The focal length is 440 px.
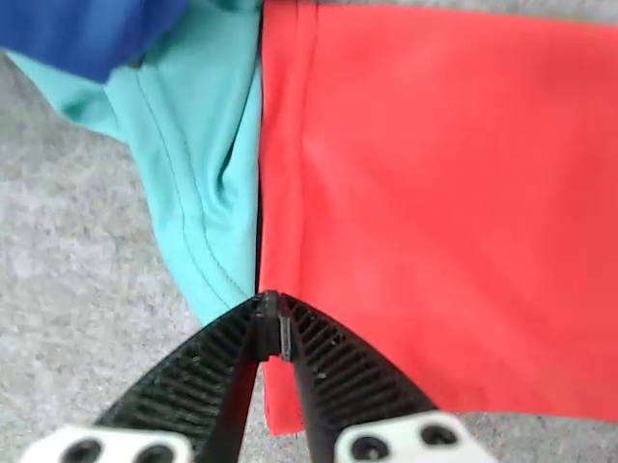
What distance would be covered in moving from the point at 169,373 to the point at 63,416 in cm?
14.4

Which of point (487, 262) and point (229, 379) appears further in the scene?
point (487, 262)

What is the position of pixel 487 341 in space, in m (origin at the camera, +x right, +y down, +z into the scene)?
(0.079, 0.048, 0.184)

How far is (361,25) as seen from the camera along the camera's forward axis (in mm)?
159

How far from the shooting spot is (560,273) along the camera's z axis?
0.180m

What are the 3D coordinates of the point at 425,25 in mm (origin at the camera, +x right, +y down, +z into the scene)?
(46, -73, 158)

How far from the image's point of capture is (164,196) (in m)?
0.166

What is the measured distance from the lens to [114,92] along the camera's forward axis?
0.508ft

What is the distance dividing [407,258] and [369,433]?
4.19 inches

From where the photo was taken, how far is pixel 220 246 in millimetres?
169

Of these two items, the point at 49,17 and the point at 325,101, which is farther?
the point at 325,101

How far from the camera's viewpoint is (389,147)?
0.553 ft

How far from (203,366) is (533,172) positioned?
0.145m

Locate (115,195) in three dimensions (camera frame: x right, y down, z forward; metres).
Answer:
(-0.073, -0.013, 0.176)

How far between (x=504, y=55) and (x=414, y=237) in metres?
0.074

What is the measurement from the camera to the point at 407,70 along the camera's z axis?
163 millimetres

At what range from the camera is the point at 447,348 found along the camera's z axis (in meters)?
0.182

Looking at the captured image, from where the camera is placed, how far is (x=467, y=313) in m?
0.179

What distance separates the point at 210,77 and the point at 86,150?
0.060 metres

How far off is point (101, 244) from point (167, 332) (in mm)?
46

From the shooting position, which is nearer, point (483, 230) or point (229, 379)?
point (229, 379)
